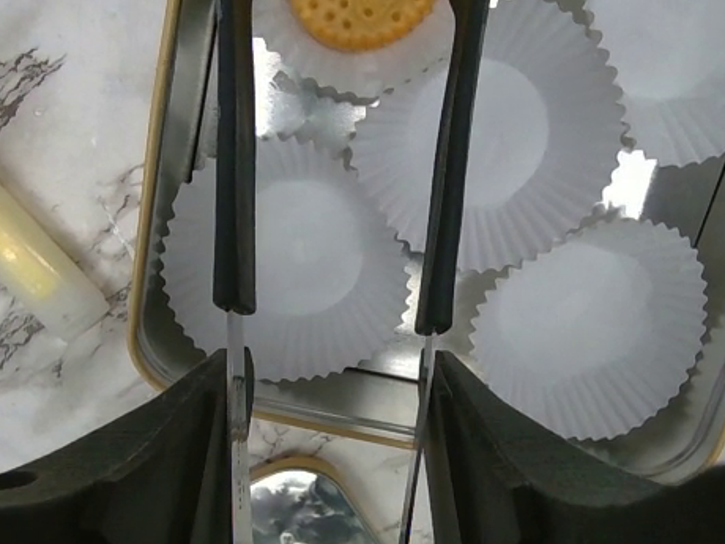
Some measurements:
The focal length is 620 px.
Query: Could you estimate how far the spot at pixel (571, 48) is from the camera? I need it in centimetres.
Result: ~18.7 centimetres
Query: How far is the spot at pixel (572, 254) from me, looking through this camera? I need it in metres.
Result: ~0.221 metres
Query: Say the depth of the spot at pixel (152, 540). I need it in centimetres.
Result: ~7.8 centimetres
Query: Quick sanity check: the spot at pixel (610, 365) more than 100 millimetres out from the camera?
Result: yes
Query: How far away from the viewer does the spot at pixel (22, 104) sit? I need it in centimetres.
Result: ~21.5 centimetres
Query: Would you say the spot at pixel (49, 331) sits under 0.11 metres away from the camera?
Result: no
